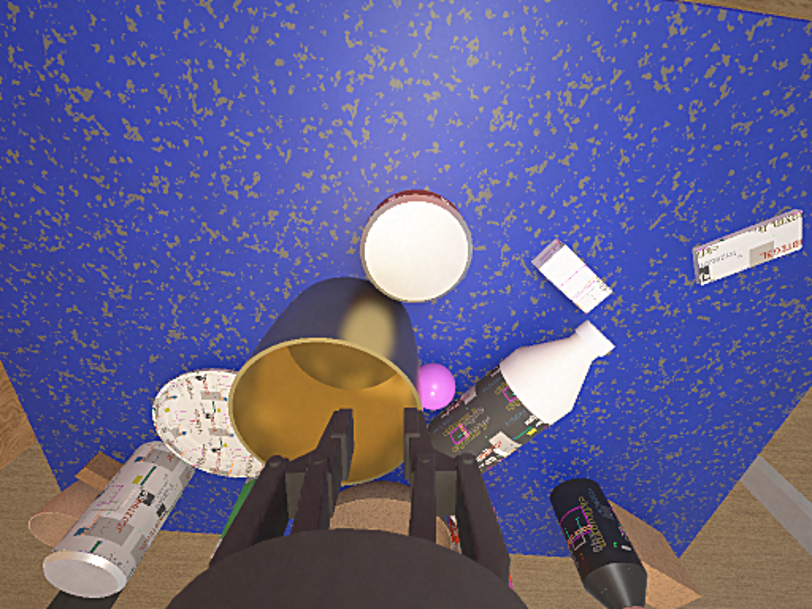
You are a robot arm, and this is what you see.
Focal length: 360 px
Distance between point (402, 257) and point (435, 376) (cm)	12
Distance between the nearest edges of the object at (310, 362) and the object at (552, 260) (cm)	11
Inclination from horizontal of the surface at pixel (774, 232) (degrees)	1
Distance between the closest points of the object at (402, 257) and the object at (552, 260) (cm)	6
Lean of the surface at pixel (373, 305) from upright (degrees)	3
